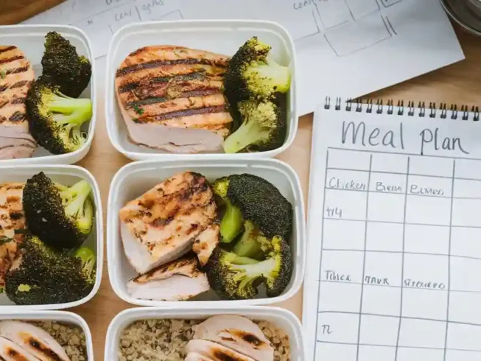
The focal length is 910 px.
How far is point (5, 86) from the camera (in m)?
0.665
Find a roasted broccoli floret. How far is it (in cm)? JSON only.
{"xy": [50, 275], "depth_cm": 63.1}
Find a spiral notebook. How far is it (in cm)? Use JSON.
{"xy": [416, 250], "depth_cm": 68.0}
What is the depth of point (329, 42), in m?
0.698
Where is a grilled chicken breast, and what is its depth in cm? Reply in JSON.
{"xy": [174, 98], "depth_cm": 66.3}
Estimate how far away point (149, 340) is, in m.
0.652
